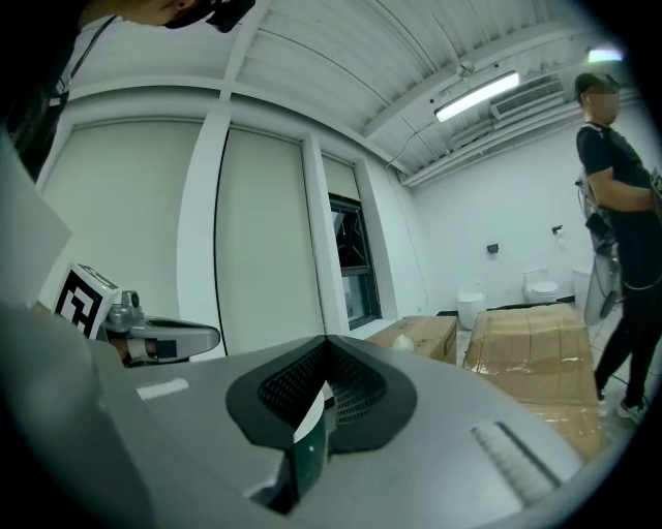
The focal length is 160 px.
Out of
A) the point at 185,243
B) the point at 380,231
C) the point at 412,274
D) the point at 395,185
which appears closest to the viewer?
the point at 185,243

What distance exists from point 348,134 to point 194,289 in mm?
2096

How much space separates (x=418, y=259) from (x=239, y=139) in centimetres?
255.7

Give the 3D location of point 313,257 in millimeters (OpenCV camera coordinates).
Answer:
(-141, -17, 1322)

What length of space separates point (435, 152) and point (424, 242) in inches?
61.88

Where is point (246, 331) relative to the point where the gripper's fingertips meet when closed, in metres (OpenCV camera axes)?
(-0.543, 0.417, 0.799)

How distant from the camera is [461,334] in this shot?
1527 mm

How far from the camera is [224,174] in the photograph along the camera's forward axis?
98.5 cm

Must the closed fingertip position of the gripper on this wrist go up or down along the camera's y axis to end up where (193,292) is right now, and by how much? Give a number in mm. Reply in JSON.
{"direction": "down", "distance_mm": 120}

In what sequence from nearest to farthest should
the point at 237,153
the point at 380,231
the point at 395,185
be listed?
the point at 237,153 < the point at 380,231 < the point at 395,185

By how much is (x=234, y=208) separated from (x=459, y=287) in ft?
9.904

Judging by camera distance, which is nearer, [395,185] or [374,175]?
[374,175]

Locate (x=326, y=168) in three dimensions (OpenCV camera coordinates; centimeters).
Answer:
(-4.8, -106.0, 167.4)

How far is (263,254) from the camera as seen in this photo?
1.076m

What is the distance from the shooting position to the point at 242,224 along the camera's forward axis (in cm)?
102.2

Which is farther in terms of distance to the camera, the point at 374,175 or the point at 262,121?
the point at 374,175

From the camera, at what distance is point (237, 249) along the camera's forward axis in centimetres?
97.5

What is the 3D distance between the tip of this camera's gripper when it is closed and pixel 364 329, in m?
1.594

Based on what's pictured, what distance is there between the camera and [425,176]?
7.091ft

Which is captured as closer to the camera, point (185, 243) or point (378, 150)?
point (185, 243)

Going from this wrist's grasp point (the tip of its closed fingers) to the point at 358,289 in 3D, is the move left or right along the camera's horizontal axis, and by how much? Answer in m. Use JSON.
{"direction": "right", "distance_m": 0.345}

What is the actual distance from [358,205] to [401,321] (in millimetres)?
1429

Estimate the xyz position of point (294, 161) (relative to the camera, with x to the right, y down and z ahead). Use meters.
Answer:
(-0.362, -0.983, 1.398)

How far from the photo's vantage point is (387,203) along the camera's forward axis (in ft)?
6.286

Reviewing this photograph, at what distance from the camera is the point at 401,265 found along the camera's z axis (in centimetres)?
178.6

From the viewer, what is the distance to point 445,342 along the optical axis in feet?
2.451

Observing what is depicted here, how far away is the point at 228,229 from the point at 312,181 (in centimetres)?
84.1
